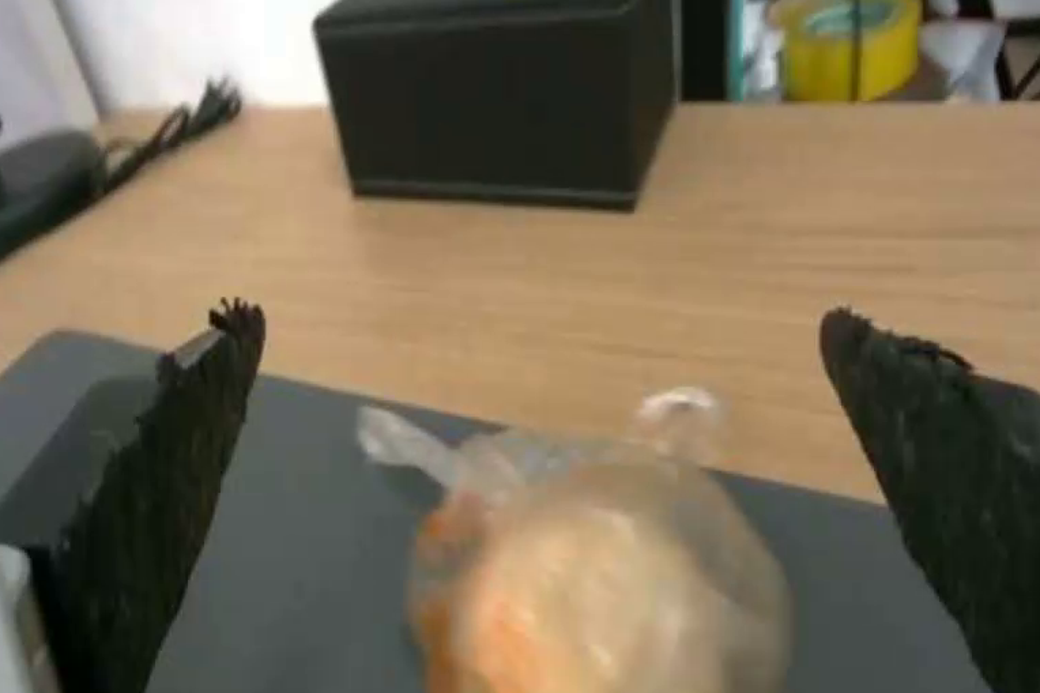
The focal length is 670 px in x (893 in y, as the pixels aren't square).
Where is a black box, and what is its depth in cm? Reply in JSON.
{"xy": [501, 63], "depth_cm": 38.5}
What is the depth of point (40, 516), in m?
0.075
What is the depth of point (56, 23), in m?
0.690
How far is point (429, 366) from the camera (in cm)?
32.2
